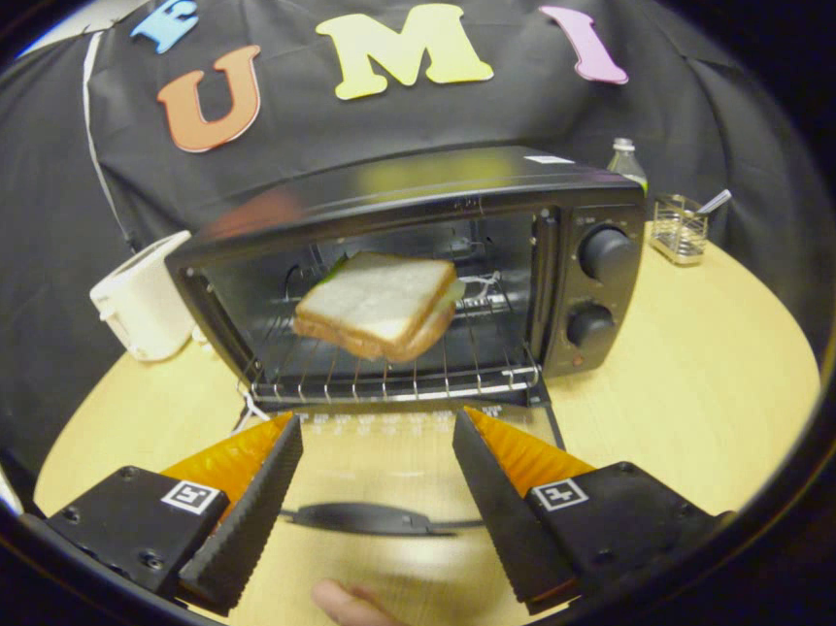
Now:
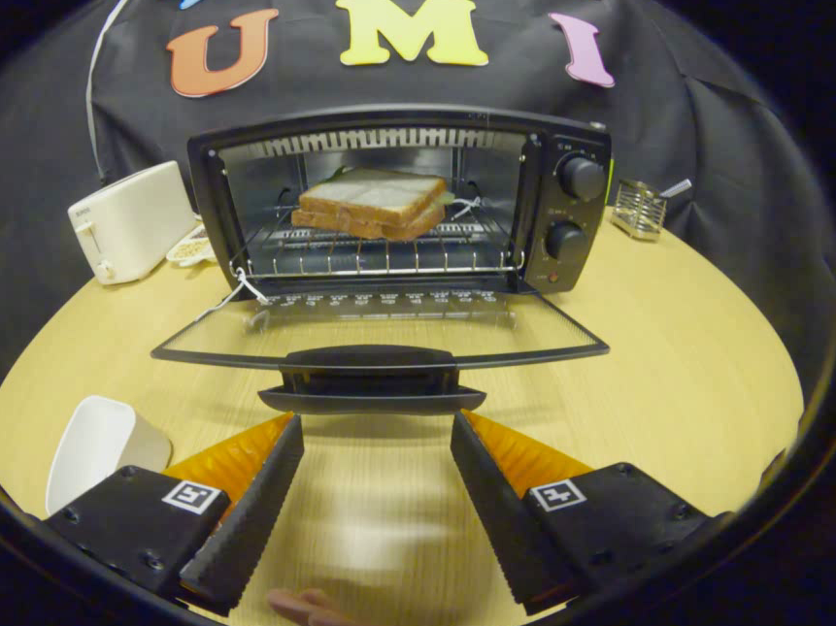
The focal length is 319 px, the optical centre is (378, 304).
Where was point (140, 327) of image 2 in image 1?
[177, 405]
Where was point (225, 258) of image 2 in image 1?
[236, 368]
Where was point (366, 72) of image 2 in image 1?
[367, 104]
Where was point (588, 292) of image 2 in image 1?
[624, 356]
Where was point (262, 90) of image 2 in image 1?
[265, 139]
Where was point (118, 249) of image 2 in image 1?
[146, 327]
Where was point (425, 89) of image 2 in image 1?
[435, 115]
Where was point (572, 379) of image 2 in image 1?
hidden
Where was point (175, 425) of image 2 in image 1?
hidden
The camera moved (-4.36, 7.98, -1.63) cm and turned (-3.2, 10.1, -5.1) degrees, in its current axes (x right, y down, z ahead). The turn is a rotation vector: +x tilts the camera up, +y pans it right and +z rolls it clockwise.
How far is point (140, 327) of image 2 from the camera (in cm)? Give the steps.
In image 1: (177, 405)
Lens distortion: too large to triangulate
Depth ≈ 28.6 cm
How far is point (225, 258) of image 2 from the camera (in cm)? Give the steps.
In image 1: (236, 368)
Lens distortion: too large to triangulate
Depth ≈ 25.0 cm
